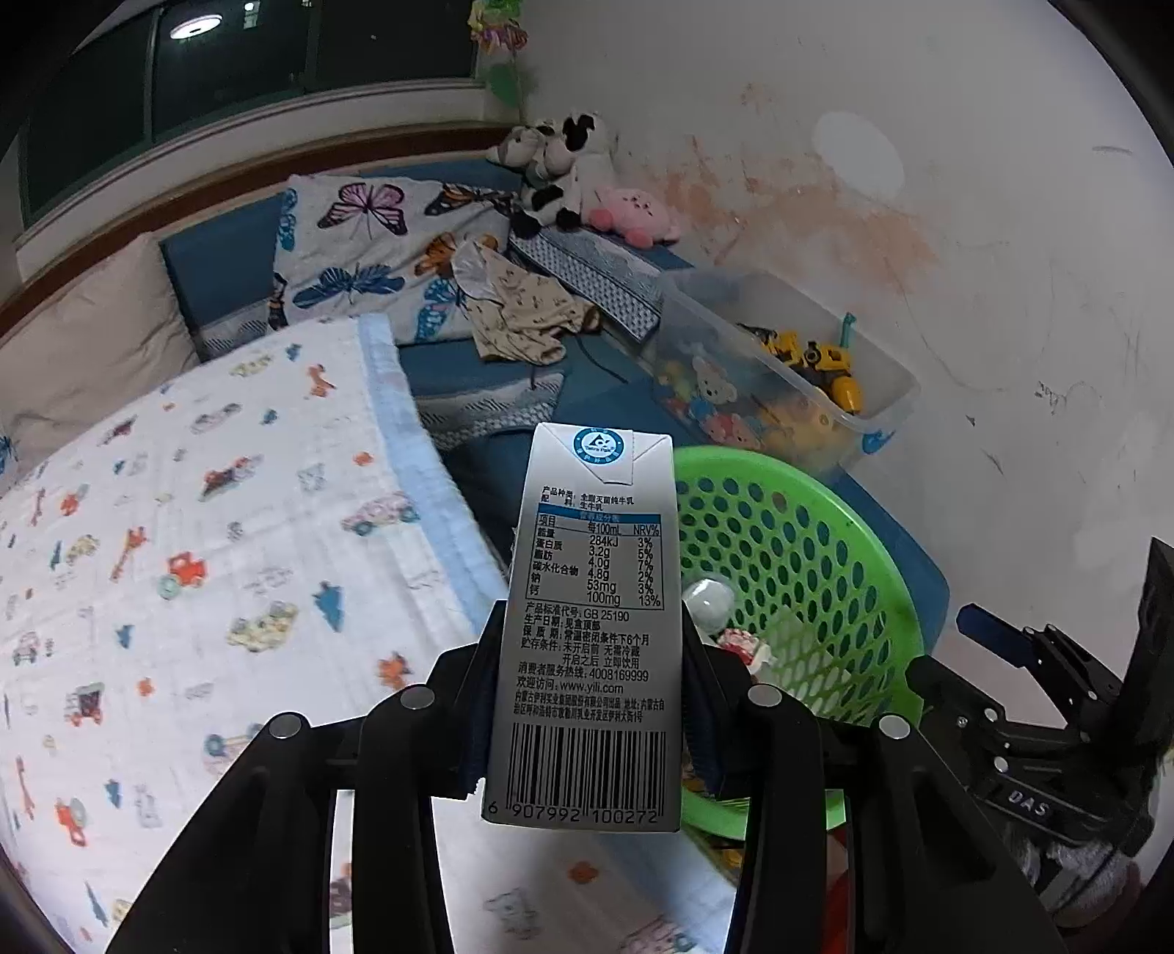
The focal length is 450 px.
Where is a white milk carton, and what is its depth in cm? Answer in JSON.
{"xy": [585, 750], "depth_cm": 7.8}
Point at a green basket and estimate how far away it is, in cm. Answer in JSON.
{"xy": [760, 525], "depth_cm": 36.3}
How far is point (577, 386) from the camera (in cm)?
85.5
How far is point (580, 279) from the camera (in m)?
0.950
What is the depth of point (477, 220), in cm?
93.7
